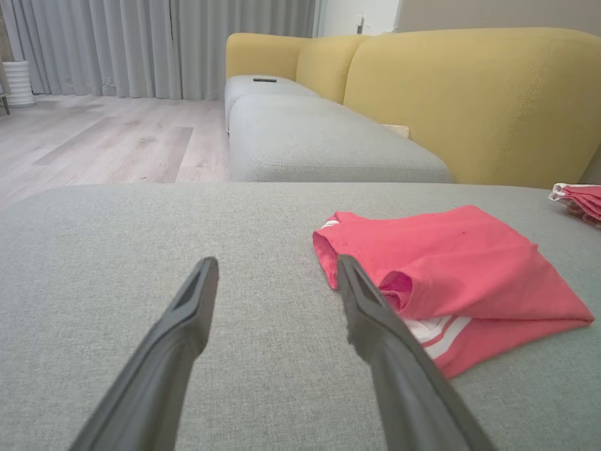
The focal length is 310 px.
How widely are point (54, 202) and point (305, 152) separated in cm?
53.2

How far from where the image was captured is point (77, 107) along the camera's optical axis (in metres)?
2.641

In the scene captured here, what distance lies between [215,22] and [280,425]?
13.024 ft

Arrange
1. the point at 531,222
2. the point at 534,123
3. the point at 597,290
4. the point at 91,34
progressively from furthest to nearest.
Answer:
the point at 91,34 > the point at 534,123 > the point at 531,222 > the point at 597,290

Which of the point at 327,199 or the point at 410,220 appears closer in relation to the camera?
the point at 410,220

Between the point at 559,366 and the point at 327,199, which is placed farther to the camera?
the point at 327,199

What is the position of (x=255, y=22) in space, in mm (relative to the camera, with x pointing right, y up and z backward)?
(-496, 2234, -3377)

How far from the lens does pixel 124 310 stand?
231 mm

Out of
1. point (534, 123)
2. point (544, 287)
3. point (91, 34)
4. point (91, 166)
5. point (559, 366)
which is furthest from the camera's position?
point (91, 34)

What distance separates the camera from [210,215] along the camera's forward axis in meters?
0.372

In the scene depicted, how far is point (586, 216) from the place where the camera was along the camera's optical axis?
0.485 m

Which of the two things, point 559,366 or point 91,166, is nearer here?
point 559,366

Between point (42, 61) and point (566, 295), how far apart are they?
4.403 meters

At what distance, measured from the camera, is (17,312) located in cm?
21.8

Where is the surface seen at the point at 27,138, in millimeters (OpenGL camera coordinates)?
(-1694, 546, -1738)

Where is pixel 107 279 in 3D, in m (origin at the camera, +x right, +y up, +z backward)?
(-0.173, -0.048, -0.258)

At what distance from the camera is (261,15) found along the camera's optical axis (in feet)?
11.013

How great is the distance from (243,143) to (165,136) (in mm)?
1420

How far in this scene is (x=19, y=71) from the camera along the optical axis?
2398mm

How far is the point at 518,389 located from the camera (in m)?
0.224

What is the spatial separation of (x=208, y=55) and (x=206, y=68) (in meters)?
0.137

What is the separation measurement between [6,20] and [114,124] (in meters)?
1.887

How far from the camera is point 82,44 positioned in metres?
3.001
